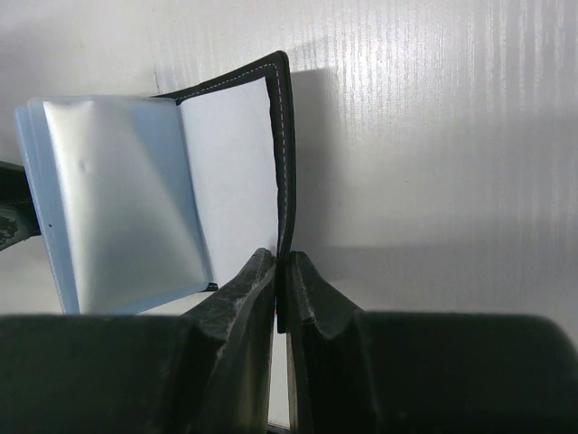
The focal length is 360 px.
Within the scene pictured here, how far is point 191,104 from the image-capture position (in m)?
0.161

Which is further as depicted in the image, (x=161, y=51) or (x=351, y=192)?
(x=161, y=51)

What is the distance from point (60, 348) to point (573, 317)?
0.163 m

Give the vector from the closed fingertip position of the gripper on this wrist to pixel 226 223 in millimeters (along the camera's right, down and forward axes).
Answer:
(-26, -14, 15)

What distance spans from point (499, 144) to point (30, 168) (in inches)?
7.13

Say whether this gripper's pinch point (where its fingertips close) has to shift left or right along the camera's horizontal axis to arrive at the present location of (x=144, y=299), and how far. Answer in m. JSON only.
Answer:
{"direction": "left", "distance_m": 0.063}

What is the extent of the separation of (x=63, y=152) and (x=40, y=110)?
1.8 centimetres

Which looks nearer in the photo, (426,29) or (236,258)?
(426,29)

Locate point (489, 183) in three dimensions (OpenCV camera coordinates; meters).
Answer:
(0.076, -0.011, 0.132)

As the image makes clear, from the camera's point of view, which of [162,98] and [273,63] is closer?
[273,63]

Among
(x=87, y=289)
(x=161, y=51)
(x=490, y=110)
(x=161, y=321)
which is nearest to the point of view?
(x=161, y=321)

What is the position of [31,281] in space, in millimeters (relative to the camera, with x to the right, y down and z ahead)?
(-191, 50, 262)

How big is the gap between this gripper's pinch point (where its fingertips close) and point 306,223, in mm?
24

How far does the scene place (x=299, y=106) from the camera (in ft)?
0.503

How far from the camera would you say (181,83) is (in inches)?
6.85

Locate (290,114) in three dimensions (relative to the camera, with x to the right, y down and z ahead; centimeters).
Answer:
(0.1, -3.8, 13.6)

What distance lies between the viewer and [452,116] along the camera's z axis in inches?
5.17

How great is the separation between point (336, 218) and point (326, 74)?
0.061 metres

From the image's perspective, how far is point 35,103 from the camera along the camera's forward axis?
13.5 cm

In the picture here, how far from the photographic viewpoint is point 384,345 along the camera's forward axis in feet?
0.106

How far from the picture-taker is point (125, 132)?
147mm

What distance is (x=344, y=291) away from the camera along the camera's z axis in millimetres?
165

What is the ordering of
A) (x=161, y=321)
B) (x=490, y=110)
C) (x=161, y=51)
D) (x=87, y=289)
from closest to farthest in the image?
(x=161, y=321) → (x=490, y=110) → (x=87, y=289) → (x=161, y=51)

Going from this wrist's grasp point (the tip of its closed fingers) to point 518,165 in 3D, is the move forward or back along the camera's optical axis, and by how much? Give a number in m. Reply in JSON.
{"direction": "back", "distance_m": 0.023}

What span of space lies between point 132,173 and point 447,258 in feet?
0.447

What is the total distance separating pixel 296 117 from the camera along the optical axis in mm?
155

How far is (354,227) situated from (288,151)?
4.5 cm
